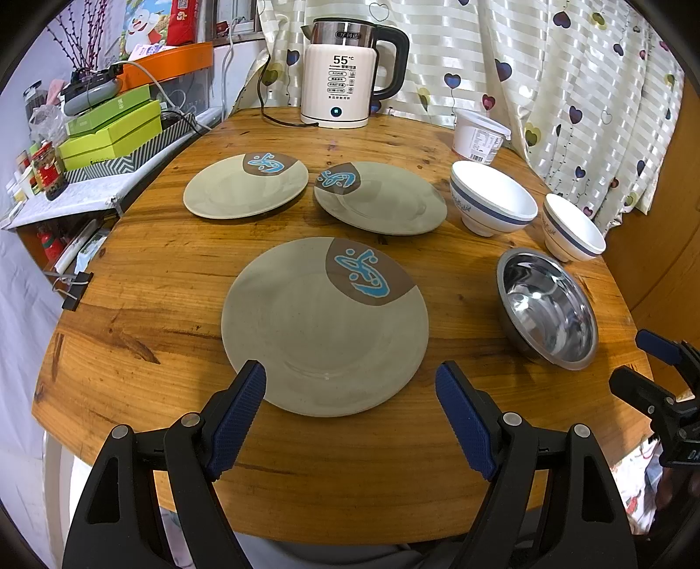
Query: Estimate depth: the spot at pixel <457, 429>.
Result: Approx. 8.6cm.
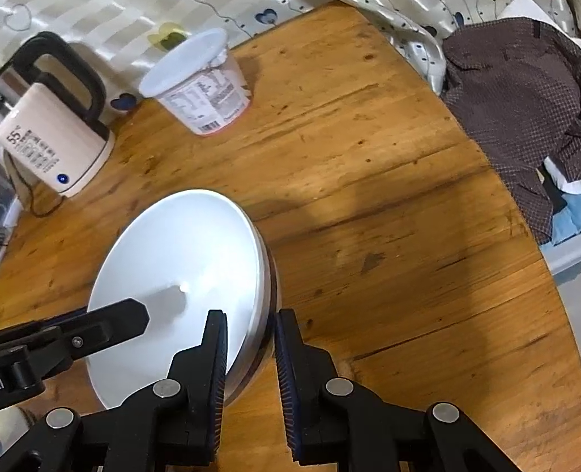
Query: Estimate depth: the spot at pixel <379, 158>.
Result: Approx. 26.4cm.
